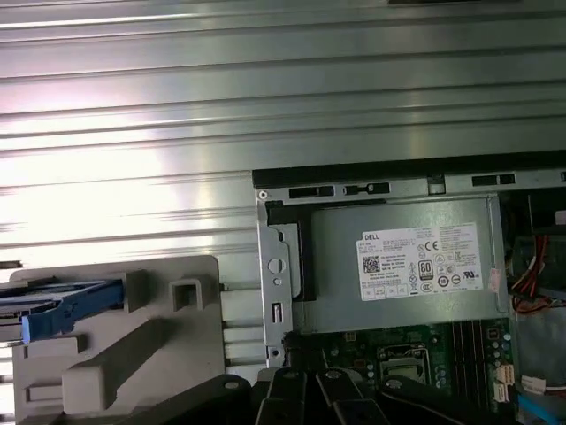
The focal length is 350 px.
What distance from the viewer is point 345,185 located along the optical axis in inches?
8.22

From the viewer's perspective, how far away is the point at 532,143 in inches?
15.07

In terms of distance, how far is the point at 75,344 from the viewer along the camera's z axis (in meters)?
0.347

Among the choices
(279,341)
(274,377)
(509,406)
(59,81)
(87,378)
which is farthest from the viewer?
(59,81)

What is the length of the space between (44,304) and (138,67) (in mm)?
267

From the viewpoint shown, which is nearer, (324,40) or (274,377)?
(274,377)

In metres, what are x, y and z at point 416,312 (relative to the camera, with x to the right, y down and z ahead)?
(0.083, 0.060, 0.216)

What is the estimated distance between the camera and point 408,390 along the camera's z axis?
10.8 cm

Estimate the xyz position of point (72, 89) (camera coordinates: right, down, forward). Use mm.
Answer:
(-230, -138, 378)

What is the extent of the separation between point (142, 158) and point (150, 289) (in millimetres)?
140

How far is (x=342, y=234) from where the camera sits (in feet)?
0.712

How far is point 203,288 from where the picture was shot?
0.335 metres

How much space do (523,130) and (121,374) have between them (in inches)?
18.03

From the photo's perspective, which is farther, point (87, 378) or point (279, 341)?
point (87, 378)

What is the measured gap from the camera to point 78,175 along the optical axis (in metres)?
0.374

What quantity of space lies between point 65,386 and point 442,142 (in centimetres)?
40.1

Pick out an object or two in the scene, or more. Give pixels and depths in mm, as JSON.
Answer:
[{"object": "grey fixture", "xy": [132, 345], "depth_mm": 288}, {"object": "disk", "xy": [61, 300], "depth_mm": 239}]

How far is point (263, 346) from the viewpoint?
0.368m
